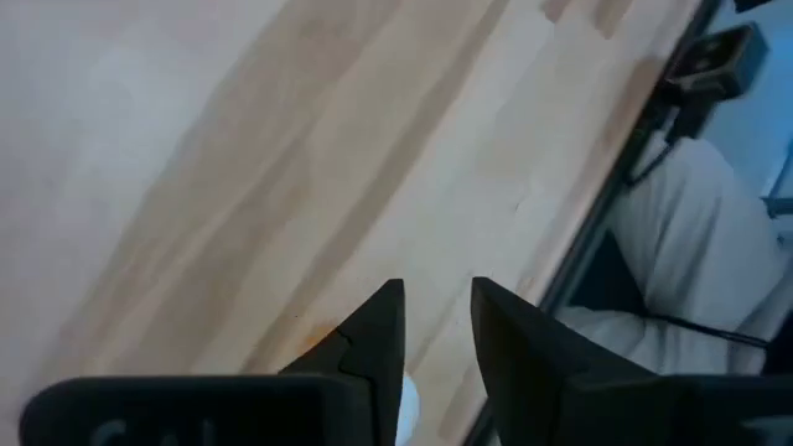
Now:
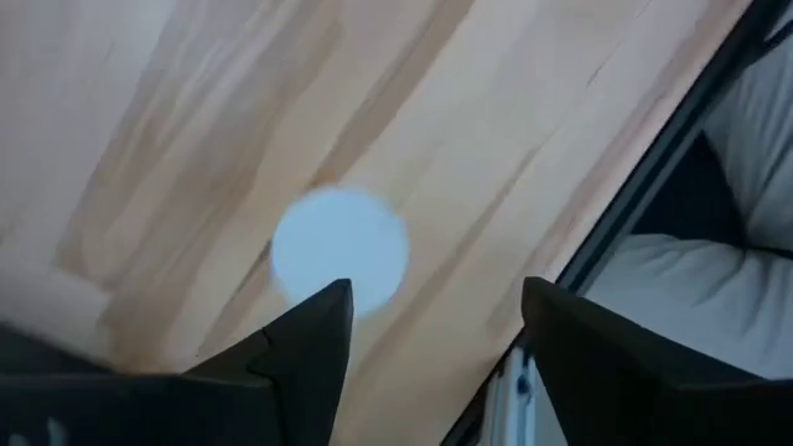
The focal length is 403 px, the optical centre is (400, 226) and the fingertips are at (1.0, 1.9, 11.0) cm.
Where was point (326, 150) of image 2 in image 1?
[295, 284]
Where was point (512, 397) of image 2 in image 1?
out of view
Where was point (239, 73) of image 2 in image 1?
[223, 218]
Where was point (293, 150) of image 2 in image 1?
[266, 286]
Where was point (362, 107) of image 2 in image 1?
[328, 244]
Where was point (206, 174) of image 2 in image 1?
[186, 308]
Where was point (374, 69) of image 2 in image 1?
[339, 211]
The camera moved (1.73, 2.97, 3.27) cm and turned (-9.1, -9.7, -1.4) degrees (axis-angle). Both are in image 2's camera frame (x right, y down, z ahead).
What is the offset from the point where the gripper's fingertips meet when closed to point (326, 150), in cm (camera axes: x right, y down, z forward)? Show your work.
In image 1: (295, 284)
Lens distortion: small
With the camera's turn undone = (295, 284) rotated by (9.1, 9.7, 1.4) degrees = (366, 217)
Parallax in y = 217 - 150 = 67 px
Pixels from centre = 217 - 226 = -9 px
Depth = (focal length * move down - pixels from centre * move ahead) / parallax = (403 * 2.97 - (-9) * 3.27) / 67 = (1196.91 - (-29.43)) / 67 = 1226.34 / 67 = 18.3 cm
Right of the camera = (x - centre x) * depth / focal length = (326 - 400) * 18.3 / 403 = -3.4 cm
Down from the camera = (y - centre y) * depth / focal length = (150 - 226) * 18.3 / 403 = -3.5 cm
Offset = (right, down, depth) - fingertips = (-3.4, -3.5, 18.3) - (1.0, 1.9, 11.0) = (-4.4, -5.4, 7.3) cm
Is that point where the fingertips would close? no
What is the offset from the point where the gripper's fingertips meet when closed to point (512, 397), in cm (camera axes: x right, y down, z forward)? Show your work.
In image 1: out of view, so can't triangulate
Estimated depth ≈ 21.7 cm
Right of the camera = (x - centre x) * depth / focal length = (512 - 400) * 21.7 / 403 = 6.0 cm
Down from the camera = (y - centre y) * depth / focal length = (397 - 226) * 21.7 / 403 = 9.2 cm
Offset = (right, down, depth) - fingertips = (6.0, 9.2, 21.7) - (1.0, 1.9, 11.0) = (5.0, 7.3, 10.7) cm
Is that point where the fingertips would close? no
